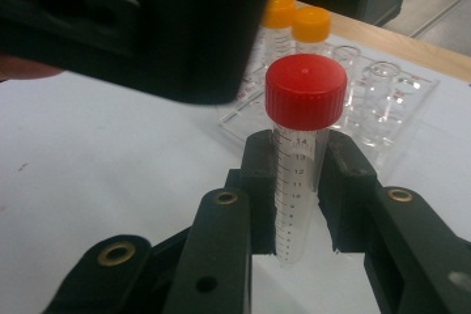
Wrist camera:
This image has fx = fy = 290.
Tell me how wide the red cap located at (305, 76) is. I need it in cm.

1.7

